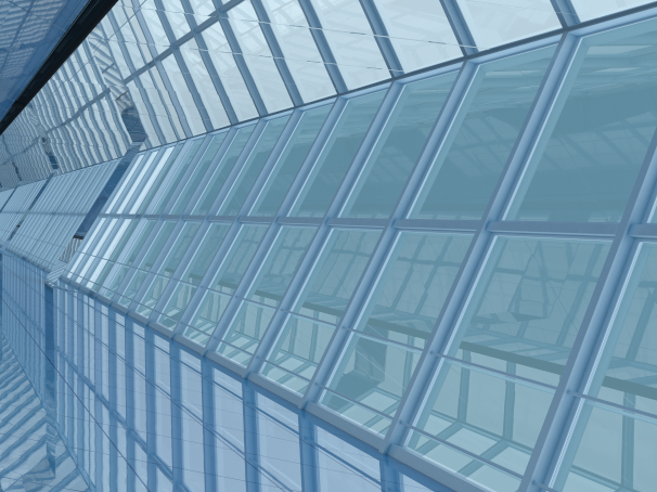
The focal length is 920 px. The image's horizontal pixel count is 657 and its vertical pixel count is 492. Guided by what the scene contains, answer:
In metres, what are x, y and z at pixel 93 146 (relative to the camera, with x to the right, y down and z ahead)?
(-7.41, -3.02, 28.86)

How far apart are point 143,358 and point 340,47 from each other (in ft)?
14.9

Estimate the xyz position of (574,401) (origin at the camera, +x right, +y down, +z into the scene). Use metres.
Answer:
(1.78, 1.06, 7.47)

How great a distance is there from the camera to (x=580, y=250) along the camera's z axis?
4496 cm

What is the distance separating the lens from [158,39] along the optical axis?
36.3 ft

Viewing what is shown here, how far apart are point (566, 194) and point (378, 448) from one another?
1467 inches

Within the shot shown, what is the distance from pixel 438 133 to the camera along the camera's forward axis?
38.0 ft

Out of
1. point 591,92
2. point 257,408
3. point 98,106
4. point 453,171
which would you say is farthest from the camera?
point 591,92

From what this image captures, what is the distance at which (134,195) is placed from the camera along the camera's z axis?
80.6 feet

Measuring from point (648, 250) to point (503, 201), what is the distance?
4036cm

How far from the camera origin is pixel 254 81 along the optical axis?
14.2 metres

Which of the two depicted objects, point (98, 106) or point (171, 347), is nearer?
point (171, 347)

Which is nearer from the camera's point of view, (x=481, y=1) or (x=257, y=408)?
(x=481, y=1)

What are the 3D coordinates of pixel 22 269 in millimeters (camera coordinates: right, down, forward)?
(-9754, 770, 29761)

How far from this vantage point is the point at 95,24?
10.4 meters

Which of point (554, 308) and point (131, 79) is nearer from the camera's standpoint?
point (131, 79)

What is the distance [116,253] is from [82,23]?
29825 millimetres

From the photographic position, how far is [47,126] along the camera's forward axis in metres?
22.7

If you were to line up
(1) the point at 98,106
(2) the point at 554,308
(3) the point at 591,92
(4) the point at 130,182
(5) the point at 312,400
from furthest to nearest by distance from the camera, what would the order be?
1. (3) the point at 591,92
2. (2) the point at 554,308
3. (4) the point at 130,182
4. (1) the point at 98,106
5. (5) the point at 312,400

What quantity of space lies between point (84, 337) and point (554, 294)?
33.9m

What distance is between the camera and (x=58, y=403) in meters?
7.06

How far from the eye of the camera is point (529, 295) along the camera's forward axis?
42630 millimetres

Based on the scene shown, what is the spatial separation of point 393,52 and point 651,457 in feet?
132
